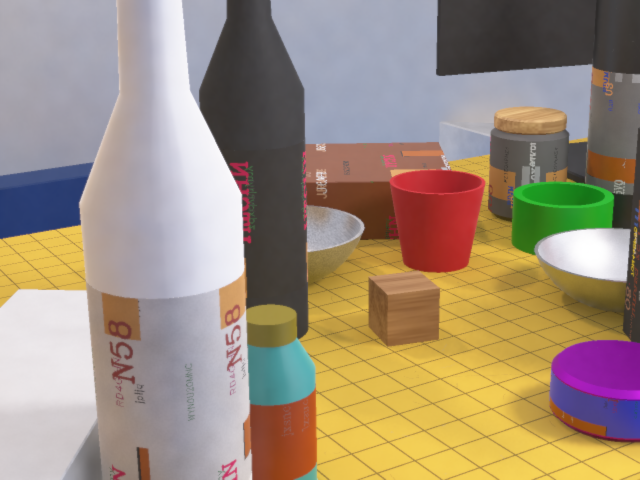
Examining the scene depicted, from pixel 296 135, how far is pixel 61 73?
8.848 ft

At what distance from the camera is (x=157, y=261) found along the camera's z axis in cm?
49.0

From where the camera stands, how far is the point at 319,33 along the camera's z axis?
10.238 feet

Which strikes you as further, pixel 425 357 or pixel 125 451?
pixel 425 357

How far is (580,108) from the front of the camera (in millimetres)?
3024

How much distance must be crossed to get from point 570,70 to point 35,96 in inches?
63.01

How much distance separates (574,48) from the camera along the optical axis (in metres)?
1.25

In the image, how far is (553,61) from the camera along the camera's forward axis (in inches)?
49.10

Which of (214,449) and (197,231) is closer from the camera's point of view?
(197,231)

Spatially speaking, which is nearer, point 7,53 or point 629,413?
point 629,413

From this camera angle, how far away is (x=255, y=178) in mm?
774

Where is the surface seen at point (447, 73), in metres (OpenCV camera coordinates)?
(0.140, -0.182, 1.206)

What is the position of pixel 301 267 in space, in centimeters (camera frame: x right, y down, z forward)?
(-1.4, 2.0, 81.6)

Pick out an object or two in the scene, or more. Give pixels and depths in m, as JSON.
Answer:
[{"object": "bottle", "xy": [280, 397], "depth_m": 0.587}, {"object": "cup", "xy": [436, 217], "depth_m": 0.941}]

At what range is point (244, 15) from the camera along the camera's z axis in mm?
761

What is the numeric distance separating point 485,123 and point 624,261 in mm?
2180

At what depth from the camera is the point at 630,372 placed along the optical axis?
2.243 feet

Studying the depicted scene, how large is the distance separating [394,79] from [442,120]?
0.587 ft
